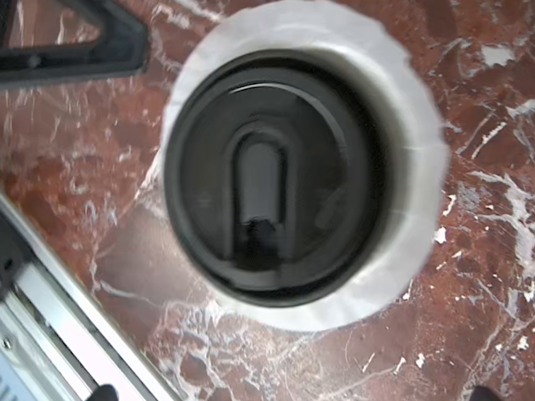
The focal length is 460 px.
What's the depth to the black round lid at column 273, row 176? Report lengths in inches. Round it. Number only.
6
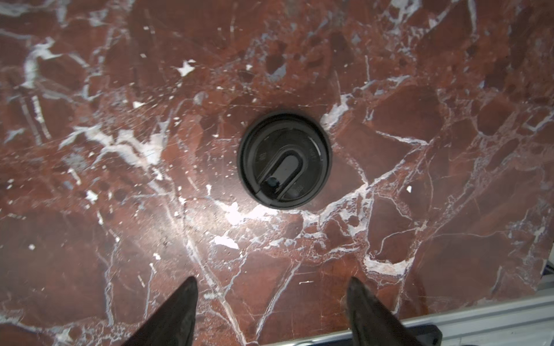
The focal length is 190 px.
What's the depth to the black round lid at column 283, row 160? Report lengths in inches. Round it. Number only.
7
